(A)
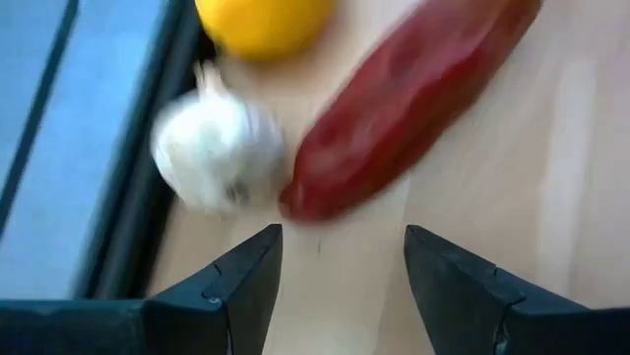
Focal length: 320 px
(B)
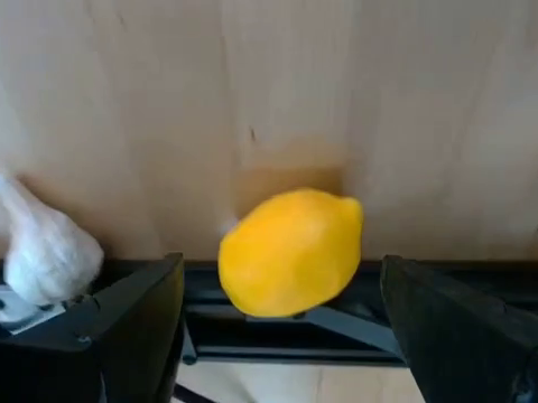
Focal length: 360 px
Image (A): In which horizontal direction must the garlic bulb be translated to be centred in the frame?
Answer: right
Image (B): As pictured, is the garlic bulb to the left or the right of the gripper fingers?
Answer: left
